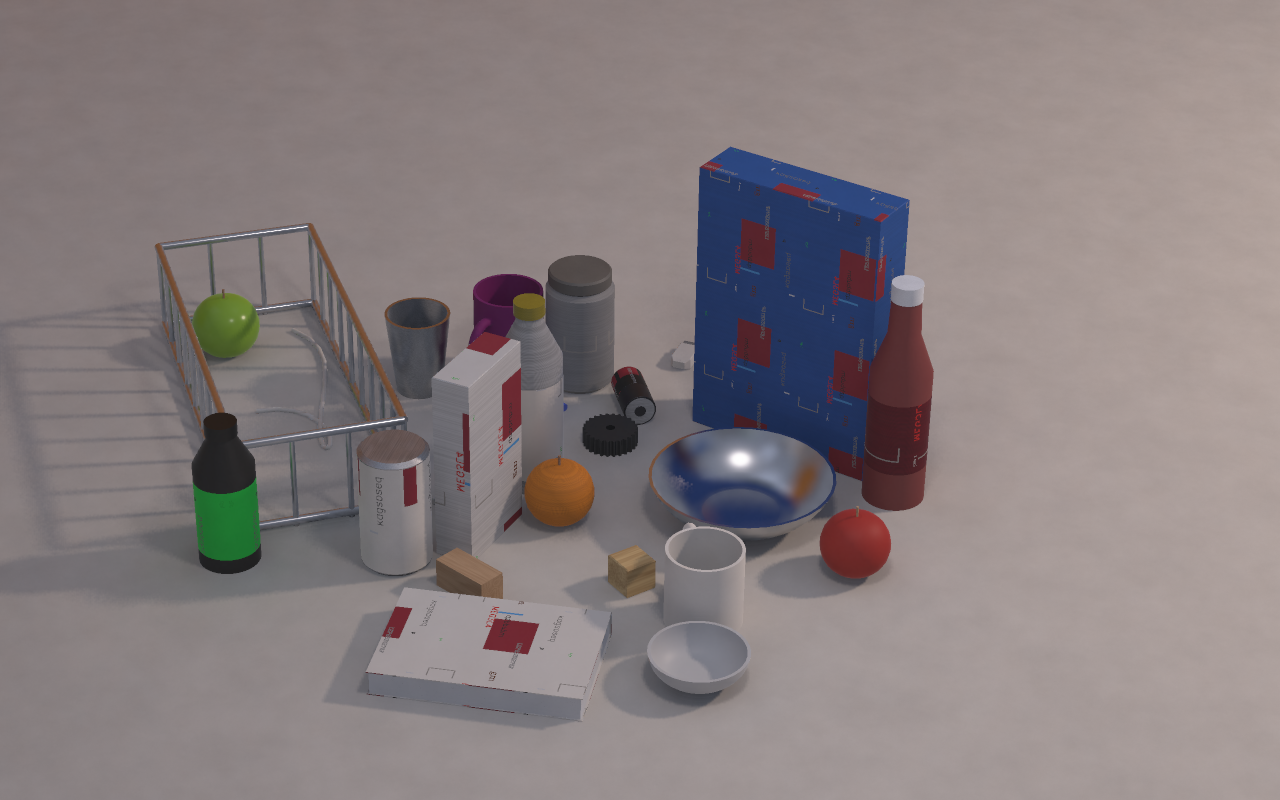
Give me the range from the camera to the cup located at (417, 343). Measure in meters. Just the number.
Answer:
2.73
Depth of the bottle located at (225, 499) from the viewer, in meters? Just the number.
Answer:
2.46
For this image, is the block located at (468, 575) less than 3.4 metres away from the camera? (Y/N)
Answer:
Y
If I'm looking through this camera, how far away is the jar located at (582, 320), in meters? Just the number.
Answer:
2.73
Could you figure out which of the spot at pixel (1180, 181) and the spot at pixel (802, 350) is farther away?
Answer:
spot at pixel (1180, 181)
